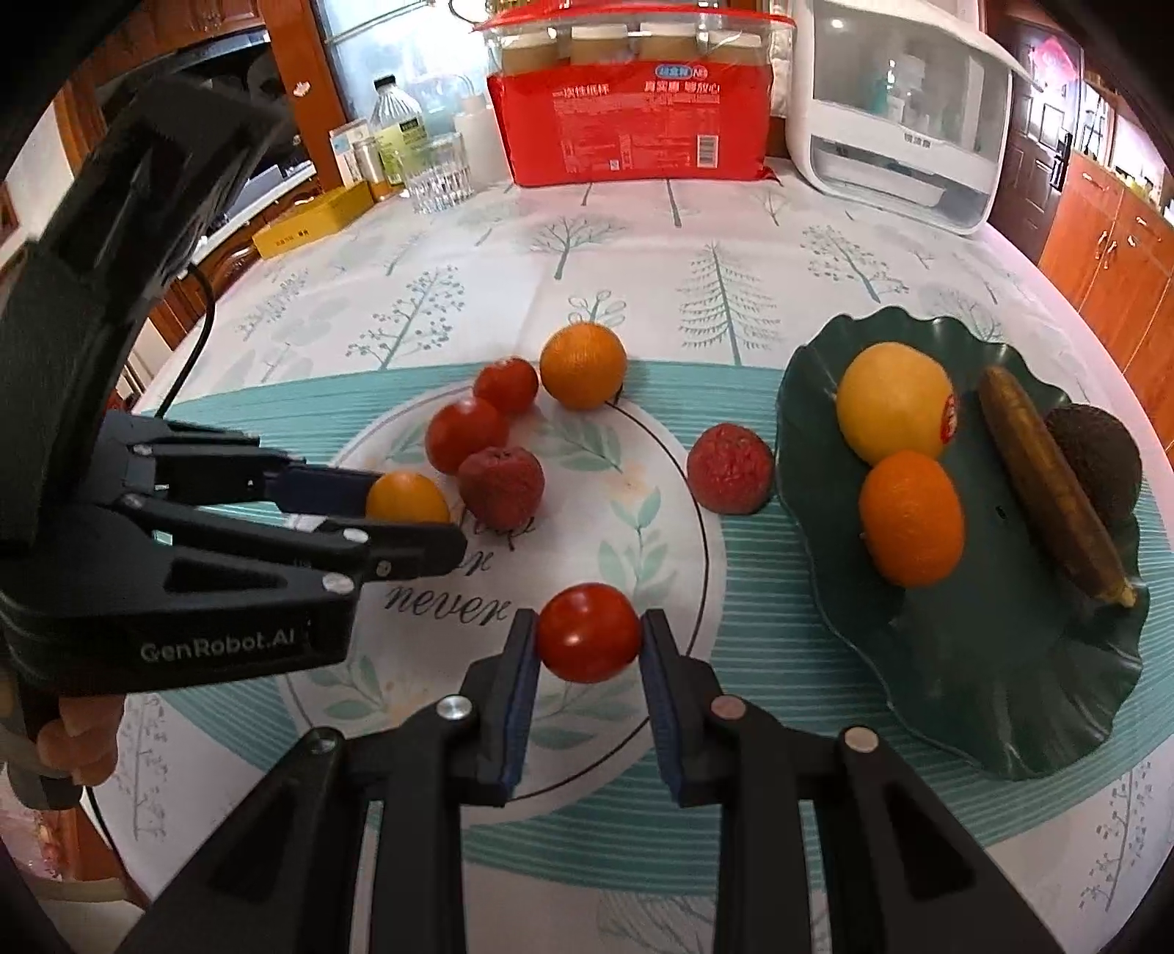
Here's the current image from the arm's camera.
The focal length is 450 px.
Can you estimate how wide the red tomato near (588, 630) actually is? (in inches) 1.0 inches
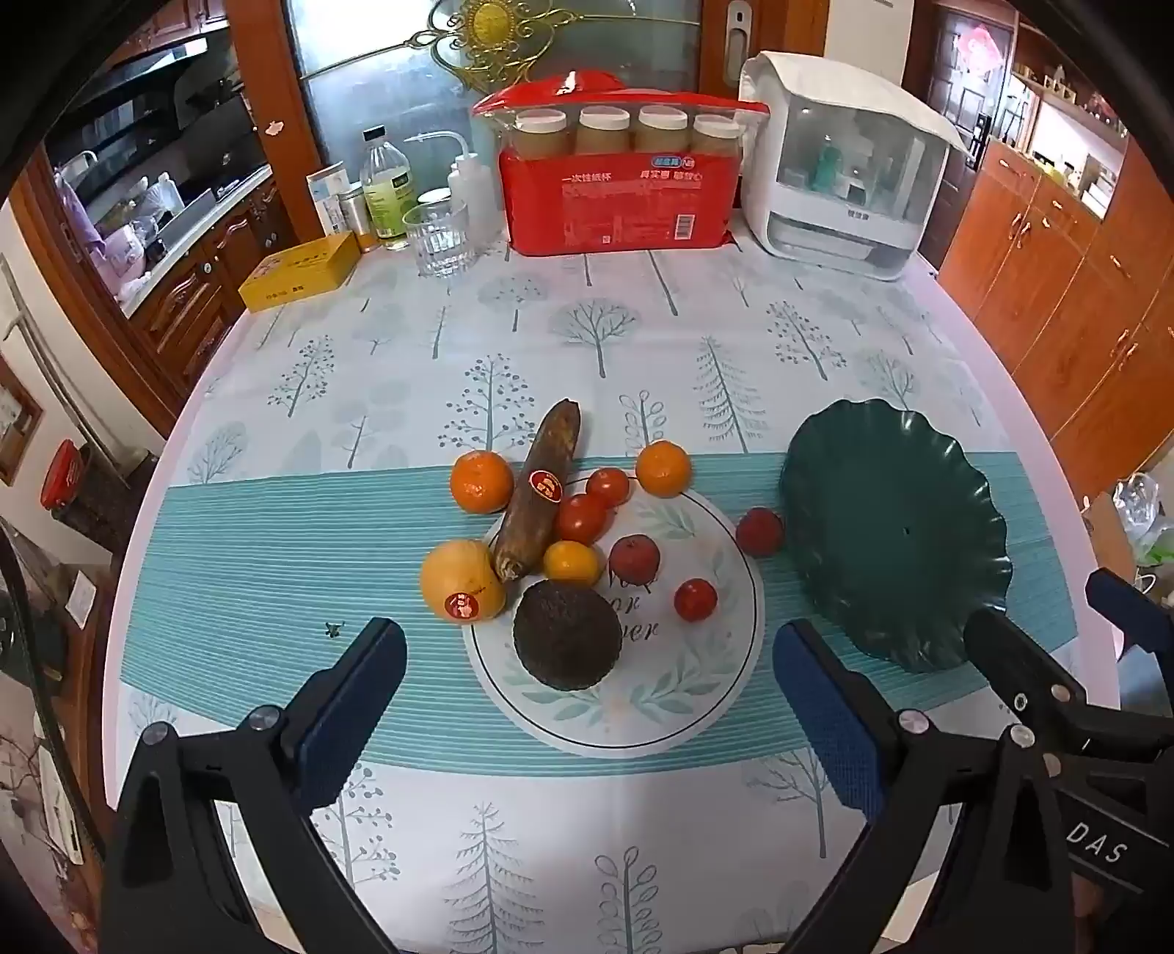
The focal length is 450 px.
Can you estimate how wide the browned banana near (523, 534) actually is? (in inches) 1.2 inches
